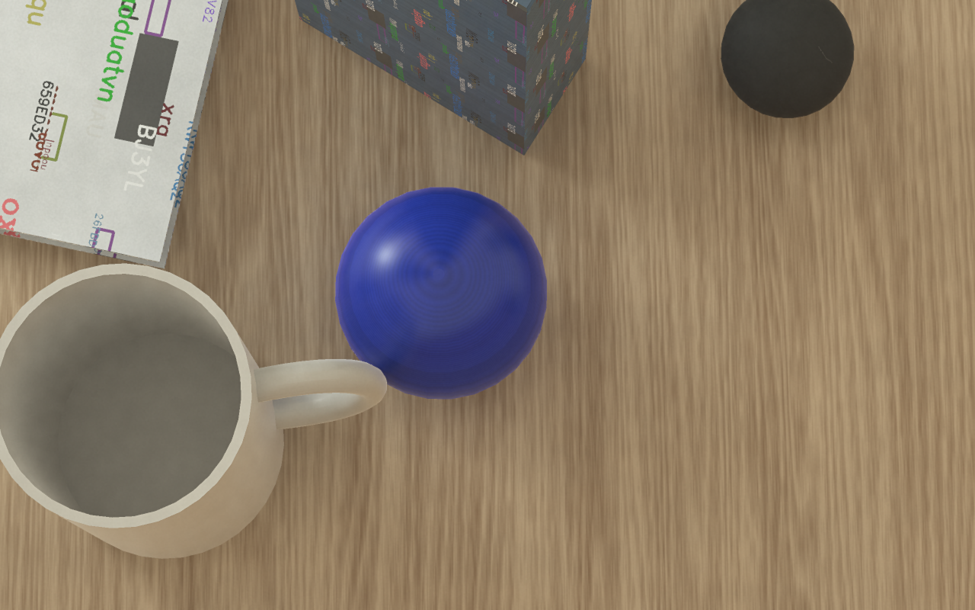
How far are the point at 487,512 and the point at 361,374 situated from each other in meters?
0.10

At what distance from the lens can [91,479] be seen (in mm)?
898

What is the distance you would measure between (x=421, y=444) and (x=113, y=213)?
12.4 centimetres

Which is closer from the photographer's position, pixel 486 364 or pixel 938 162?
pixel 486 364

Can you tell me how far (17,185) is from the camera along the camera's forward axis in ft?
2.97

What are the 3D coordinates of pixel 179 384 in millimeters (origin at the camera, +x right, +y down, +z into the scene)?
(-100, 26, 903)

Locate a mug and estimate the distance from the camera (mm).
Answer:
(154,409), 901 mm

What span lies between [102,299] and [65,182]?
0.09 meters

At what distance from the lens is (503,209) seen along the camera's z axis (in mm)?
870

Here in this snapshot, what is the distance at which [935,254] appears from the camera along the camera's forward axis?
2.991 feet

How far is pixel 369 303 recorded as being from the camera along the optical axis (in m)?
0.85

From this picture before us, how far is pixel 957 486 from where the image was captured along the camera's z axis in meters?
0.90

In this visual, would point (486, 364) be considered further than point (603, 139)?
No

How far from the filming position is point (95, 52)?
35.90 inches

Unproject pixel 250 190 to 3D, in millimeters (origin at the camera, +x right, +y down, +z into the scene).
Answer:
(-78, -38, 917)

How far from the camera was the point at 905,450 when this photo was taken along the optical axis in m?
0.90

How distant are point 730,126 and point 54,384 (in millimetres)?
236
